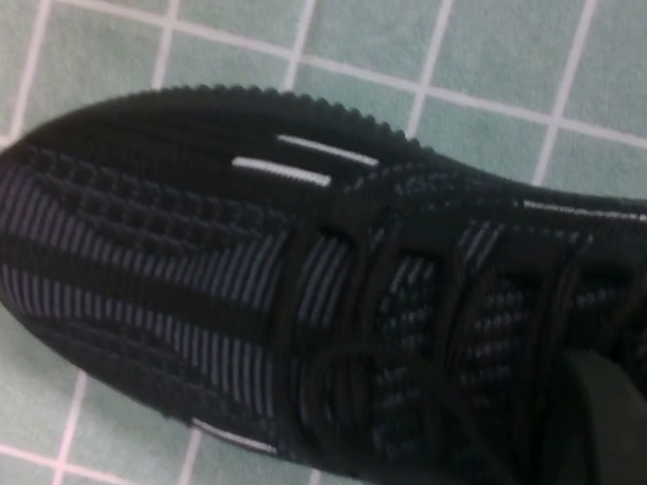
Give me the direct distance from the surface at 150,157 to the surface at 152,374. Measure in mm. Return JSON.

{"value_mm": 44}

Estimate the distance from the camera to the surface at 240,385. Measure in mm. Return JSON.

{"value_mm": 137}

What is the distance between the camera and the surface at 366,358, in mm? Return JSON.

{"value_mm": 127}

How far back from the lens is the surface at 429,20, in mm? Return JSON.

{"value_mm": 205}

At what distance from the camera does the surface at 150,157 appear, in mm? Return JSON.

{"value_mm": 153}

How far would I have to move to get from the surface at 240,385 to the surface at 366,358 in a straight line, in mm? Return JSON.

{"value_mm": 26}

